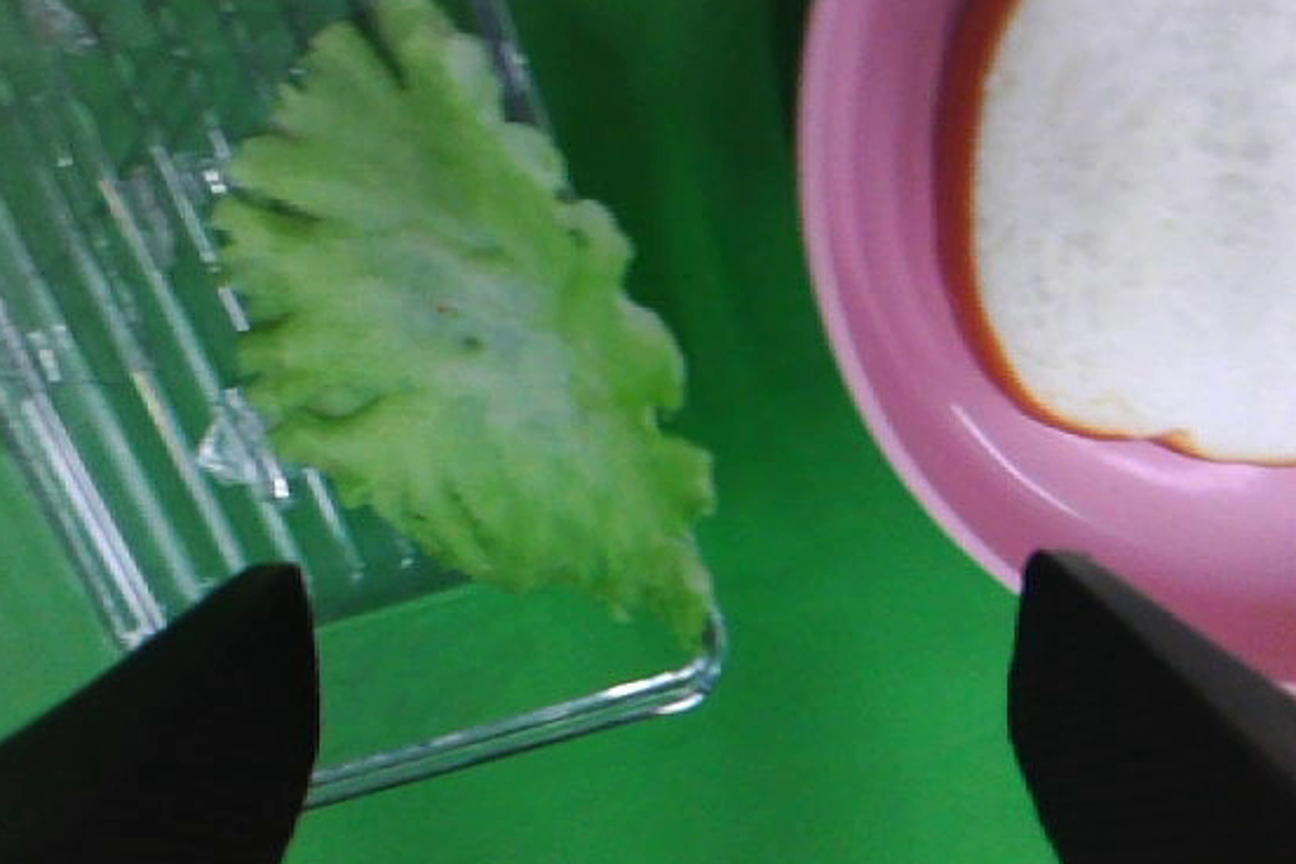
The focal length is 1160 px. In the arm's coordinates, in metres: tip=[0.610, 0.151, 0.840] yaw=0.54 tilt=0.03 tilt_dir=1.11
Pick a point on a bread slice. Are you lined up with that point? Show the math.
Bread slice: at (1177, 158)
Going straight down, the gripper lands at: (647, 465)
Offset right in the image ≈ 0.086 m
Offset up in the image ≈ 0.036 m
Image right, in the arm's axes = (cos(yaw), sin(yaw)) = (cos(0.54), sin(0.54)) = (0.858, 0.514)
Image up, in the arm's axes = (-sin(yaw), cos(yaw)) = (-0.514, 0.858)
Move = offset right × image right + offset up × image up = 0.086 × (0.858, 0.514) + 0.036 × (-0.514, 0.858) = (0.055, 0.075) m
Target = tip + move = (0.610, 0.151) + (0.055, 0.075) = (0.665, 0.226) m
Distance to move = √(0.055² + 0.075²) = 0.093 m
Lined up (within 0.02 m)? 0.093 ≥ 0.02, so no
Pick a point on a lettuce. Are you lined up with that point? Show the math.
Lettuce: at (447, 351)
Going straight down, the gripper lands at: (647, 465)
Offset right in the image ≈ -0.035 m
Offset up in the image ≈ -0.004 m
Image right, in the arm's axes = (cos(yaw), sin(yaw)) = (cos(0.54), sin(0.54)) = (0.858, 0.514)
Image up, in the arm's axes = (-sin(yaw), cos(yaw)) = (-0.514, 0.858)
Move = offset right × image right + offset up × image up = -0.035 × (0.858, 0.514) + (-0.004) × (-0.514, 0.858) = (-0.028, -0.021) m
Target = tip + move = (0.610, 0.151) + (-0.028, -0.021) = (0.582, 0.130) m
Distance to move = √((-0.028)² + (-0.021)²) = 0.035 m
Lined up (within 0.02 m)? 0.035 ≥ 0.02, so no
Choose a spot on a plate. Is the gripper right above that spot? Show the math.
Plate: at (1287, 562)
Going straight down, the gripper lands at: (647, 465)
Offset right in the image ≈ 0.125 m
Offset up in the image ≈ -0.043 m
Image right, in the arm's axes = (cos(yaw), sin(yaw)) = (cos(0.54), sin(0.54)) = (0.858, 0.514)
Image up, in the arm's axes = (-sin(yaw), cos(yaw)) = (-0.514, 0.858)
Move = offset right × image right + offset up × image up = 0.125 × (0.858, 0.514) + (-0.043) × (-0.514, 0.858) = (0.129, 0.027) m
Target = tip + move = (0.610, 0.151) + (0.129, 0.027) = (0.739, 0.178) m
Distance to move = √(0.129² + 0.027²) = 0.132 m
Lined up (within 0.02 m)? 0.132 ≥ 0.02, so no
